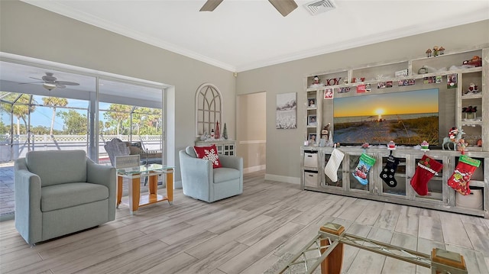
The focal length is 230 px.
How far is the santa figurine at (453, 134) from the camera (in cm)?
322.9
